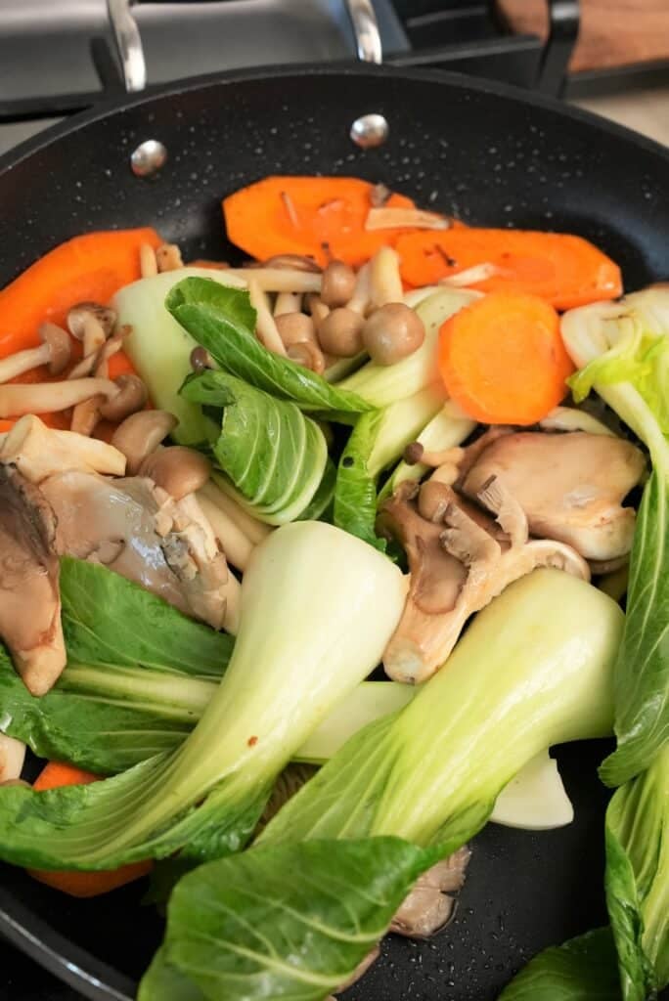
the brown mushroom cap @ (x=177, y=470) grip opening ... 2.1 centimeters
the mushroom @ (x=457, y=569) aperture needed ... 4.3 centimeters
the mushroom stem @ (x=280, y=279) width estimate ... 0.8 centimeters
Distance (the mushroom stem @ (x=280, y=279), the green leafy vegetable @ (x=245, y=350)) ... 7.9 centimeters
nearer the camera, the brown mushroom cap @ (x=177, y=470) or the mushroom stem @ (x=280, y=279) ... The brown mushroom cap
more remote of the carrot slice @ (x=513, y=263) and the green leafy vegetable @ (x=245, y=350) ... The carrot slice
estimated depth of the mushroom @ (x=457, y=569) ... 47.5 centimeters
